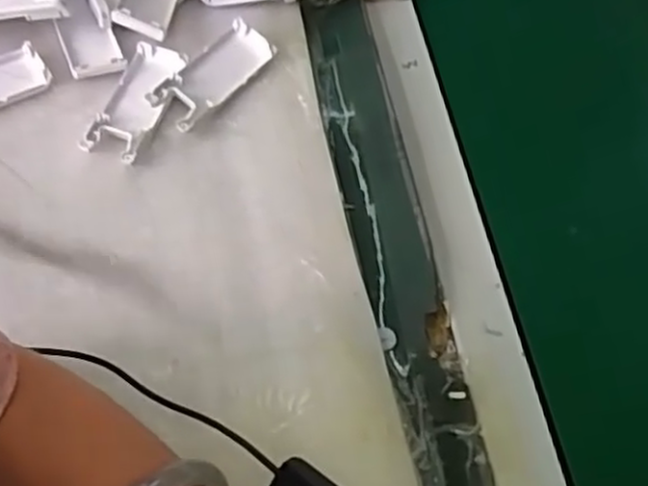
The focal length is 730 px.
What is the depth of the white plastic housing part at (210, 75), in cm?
51.8
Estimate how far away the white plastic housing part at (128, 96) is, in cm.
50.9
